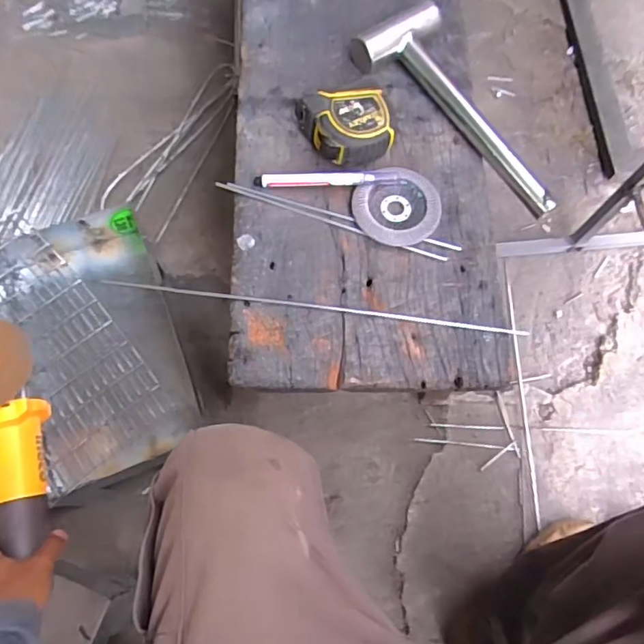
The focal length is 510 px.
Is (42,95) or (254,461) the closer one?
(254,461)

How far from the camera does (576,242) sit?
898mm

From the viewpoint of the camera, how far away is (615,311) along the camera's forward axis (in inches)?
35.56

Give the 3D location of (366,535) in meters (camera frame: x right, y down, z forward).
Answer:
(0.067, 0.322, 0.769)

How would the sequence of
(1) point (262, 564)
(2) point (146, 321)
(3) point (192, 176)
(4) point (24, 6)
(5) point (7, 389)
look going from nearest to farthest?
(1) point (262, 564), (5) point (7, 389), (2) point (146, 321), (3) point (192, 176), (4) point (24, 6)

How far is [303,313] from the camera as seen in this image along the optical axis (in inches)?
17.75

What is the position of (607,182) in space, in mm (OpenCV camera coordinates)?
(544, -266, 972)

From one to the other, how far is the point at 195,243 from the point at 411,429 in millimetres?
495

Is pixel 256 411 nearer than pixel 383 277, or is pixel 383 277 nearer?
pixel 383 277

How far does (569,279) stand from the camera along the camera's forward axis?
916 mm

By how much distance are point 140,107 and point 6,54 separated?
302mm

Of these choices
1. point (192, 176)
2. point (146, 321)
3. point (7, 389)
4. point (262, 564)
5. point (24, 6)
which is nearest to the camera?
point (262, 564)

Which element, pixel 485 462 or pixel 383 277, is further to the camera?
pixel 485 462

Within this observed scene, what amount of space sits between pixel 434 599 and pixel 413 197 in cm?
58.1

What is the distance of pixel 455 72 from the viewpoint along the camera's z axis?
54.5 centimetres

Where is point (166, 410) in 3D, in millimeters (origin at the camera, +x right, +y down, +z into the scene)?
(-196, 112, 645)

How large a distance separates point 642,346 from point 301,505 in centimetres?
78.4

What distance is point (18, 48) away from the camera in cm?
104.1

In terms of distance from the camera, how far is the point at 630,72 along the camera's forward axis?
106.6cm

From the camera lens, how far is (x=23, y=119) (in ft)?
3.231

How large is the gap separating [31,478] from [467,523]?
60.0 centimetres

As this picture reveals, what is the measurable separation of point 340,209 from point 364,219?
0.030 metres

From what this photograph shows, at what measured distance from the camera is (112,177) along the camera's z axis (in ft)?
3.131
